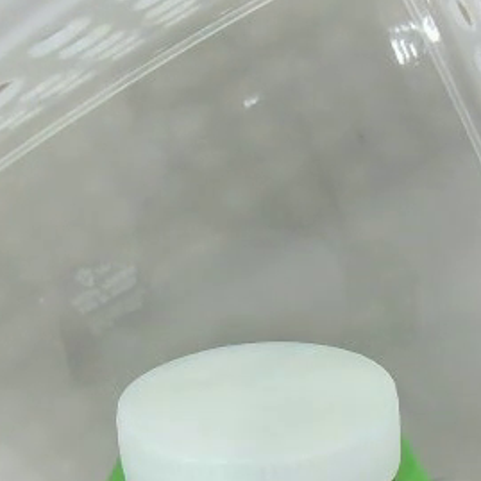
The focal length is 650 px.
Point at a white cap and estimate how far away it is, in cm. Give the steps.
Position in the image: (261, 438)
Edges: (120, 455), (399, 424)
Apparent size = √((399 - 120)² + (455 - 424)²) = 281 px
Actual size ≈ 5.5 cm
Depth = focal length × actual size / apparent size = 650 × 5.5 / 281 = 12.7 cm
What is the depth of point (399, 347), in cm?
15.9
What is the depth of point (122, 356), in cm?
15.4
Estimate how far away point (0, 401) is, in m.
0.158
